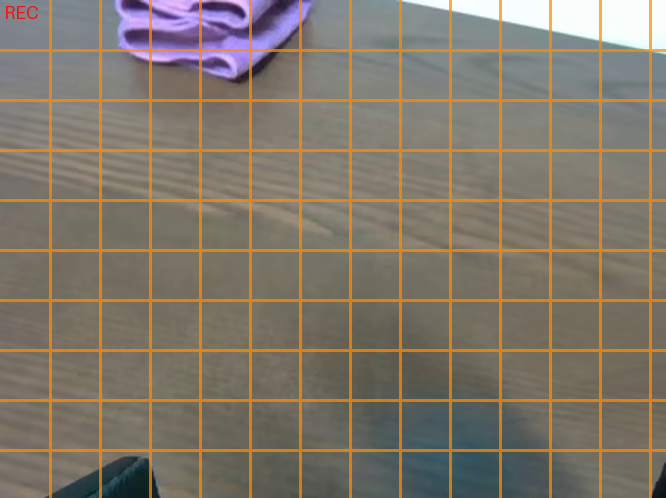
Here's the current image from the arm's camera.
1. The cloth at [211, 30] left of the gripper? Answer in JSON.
{"estimate": true}
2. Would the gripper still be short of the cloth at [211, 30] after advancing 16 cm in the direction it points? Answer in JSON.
{"estimate": true}
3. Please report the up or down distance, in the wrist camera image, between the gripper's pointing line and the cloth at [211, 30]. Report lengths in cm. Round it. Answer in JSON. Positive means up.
{"up_cm": 8}
